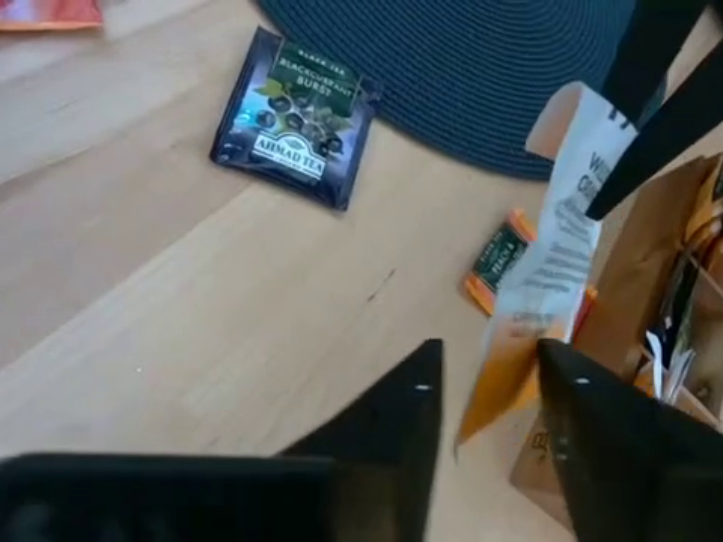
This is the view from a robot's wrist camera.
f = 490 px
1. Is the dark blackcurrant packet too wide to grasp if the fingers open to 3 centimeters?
Yes.
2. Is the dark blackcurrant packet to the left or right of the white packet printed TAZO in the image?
Left.
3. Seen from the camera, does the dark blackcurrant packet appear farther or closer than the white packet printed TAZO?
Farther.
